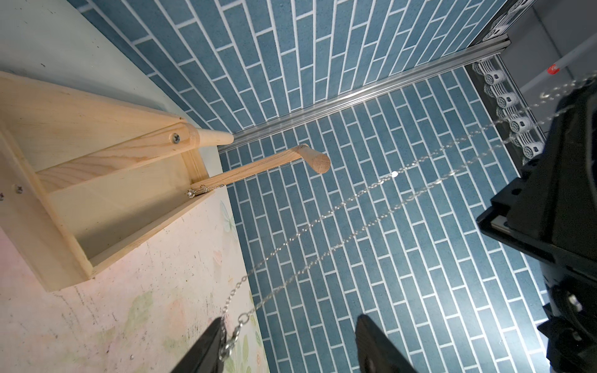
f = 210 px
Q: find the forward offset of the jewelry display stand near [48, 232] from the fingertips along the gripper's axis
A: 6.4 centimeters.
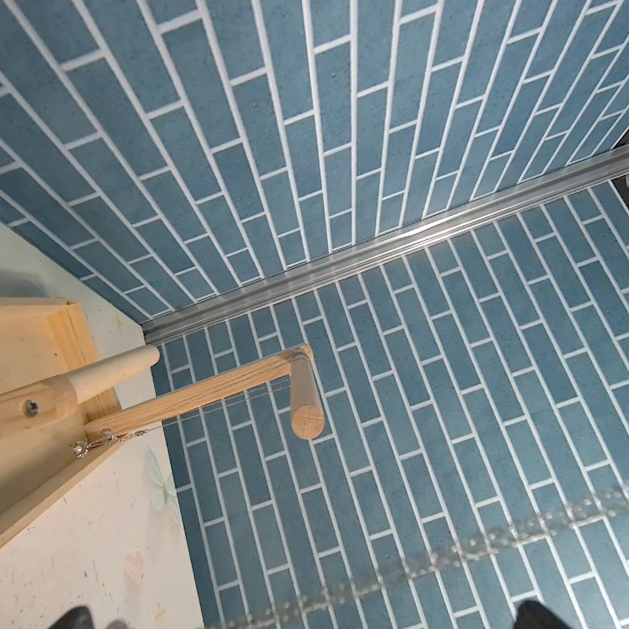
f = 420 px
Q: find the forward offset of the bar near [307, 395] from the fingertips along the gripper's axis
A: 15.2 centimeters.
